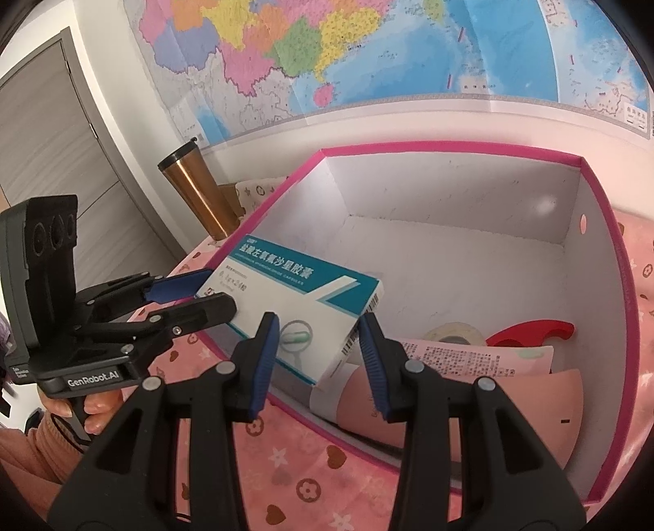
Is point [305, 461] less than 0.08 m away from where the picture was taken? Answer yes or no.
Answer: No
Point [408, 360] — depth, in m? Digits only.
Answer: 0.081
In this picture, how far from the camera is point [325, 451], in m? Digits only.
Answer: 0.152
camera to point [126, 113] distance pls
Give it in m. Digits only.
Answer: 0.683
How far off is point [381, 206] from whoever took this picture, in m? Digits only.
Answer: 0.297
